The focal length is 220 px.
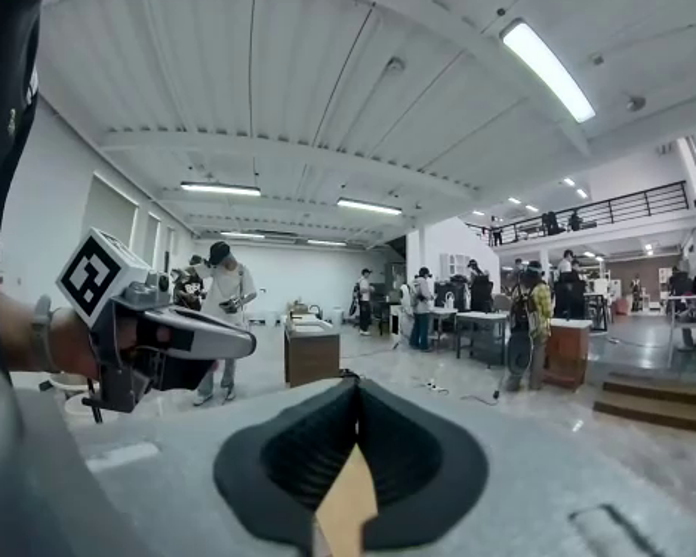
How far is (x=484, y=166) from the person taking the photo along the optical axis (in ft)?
8.847

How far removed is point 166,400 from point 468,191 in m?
4.950

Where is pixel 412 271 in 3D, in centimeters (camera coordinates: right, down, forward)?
(147.0, -14.8, 498.5)

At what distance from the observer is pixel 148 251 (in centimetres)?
380.7

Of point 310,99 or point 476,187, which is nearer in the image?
point 310,99

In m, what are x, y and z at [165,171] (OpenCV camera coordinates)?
(-2.953, -1.689, 2.802)

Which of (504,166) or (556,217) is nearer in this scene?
(504,166)

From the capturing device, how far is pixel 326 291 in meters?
5.477

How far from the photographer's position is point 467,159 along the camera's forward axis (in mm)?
2589

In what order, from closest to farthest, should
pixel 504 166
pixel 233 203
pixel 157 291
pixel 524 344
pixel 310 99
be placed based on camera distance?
pixel 157 291 → pixel 310 99 → pixel 524 344 → pixel 504 166 → pixel 233 203

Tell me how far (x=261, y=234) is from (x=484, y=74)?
5.232 meters

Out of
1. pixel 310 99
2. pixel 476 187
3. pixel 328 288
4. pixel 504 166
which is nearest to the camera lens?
pixel 310 99

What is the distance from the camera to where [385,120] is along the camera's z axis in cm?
203.4

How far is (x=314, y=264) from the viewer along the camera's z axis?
216.41 inches

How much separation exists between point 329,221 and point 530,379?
466.0cm

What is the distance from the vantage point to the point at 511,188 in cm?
288.5

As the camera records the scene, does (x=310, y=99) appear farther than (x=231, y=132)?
No

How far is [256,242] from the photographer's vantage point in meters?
5.390

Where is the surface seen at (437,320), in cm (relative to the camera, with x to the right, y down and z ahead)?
(178.0, 85.2, 425.1)

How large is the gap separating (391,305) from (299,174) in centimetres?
338.4

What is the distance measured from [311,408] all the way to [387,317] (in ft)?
17.463

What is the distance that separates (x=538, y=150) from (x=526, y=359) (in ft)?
8.465

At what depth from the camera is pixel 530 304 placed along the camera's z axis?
2.070 meters
